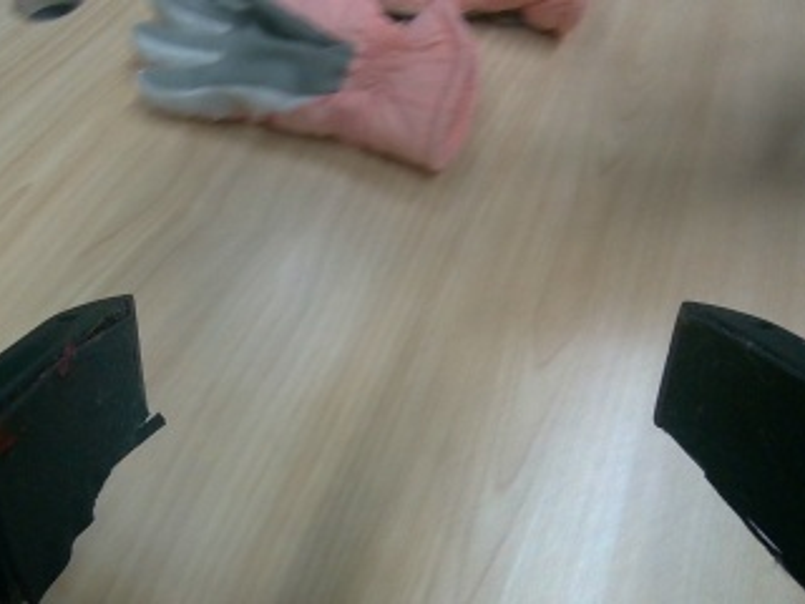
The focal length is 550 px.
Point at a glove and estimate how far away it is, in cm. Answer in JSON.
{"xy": [315, 69], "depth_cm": 28.9}
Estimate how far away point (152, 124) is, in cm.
32.1
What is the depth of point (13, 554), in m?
0.061
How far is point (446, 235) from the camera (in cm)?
28.1
